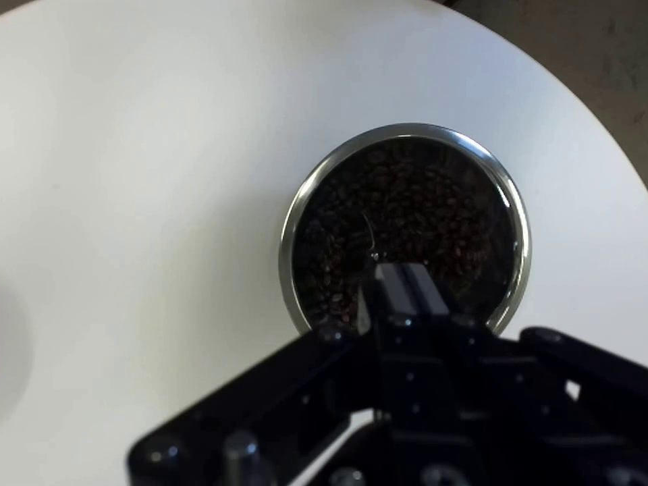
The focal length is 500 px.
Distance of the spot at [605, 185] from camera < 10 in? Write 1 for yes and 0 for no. 0
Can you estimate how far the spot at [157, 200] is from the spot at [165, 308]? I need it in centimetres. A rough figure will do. 9
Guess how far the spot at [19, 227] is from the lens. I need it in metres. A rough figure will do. 0.39
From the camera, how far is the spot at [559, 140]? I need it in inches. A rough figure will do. 18
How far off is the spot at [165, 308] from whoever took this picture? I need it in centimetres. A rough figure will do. 42
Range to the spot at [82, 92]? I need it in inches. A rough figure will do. 15
